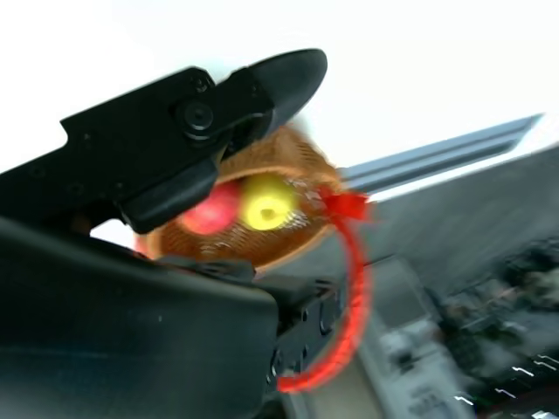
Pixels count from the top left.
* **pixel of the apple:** (209,209)
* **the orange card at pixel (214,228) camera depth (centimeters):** Not in view.
